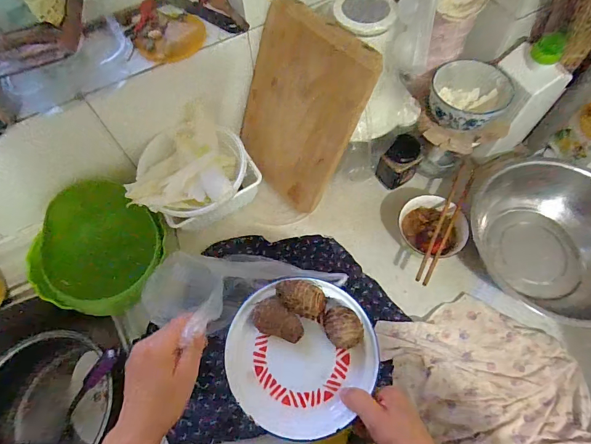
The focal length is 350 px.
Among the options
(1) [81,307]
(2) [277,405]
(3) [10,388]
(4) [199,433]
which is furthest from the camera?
(3) [10,388]

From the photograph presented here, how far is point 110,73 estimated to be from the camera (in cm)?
50.2

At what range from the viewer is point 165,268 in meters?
0.48

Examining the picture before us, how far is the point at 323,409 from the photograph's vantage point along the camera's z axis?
36.6cm

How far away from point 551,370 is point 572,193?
0.28m

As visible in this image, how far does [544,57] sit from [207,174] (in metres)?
0.52

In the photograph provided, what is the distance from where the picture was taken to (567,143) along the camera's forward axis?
617 millimetres

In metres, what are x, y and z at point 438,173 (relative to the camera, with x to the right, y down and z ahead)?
(0.268, -0.090, 0.672)

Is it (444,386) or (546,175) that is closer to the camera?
(444,386)

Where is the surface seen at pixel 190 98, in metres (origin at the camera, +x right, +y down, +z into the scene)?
(-0.167, -0.195, 0.563)

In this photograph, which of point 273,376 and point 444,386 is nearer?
point 273,376

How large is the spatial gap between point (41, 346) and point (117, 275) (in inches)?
9.08

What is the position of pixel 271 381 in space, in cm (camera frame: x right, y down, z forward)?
(-2.7, 17.2, 38.0)

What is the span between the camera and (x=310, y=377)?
0.38 metres

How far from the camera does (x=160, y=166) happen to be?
569mm

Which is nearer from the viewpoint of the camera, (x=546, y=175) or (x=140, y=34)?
(x=140, y=34)

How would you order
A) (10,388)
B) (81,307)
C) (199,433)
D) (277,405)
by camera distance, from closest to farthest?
1. (277,405)
2. (199,433)
3. (81,307)
4. (10,388)

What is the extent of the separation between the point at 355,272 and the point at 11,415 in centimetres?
64.2

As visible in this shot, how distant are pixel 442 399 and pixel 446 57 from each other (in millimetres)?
507

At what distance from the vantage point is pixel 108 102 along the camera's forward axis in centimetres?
51.6

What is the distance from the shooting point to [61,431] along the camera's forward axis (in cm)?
63.5

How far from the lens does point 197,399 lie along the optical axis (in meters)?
0.51

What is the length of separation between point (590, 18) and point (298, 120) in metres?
0.42
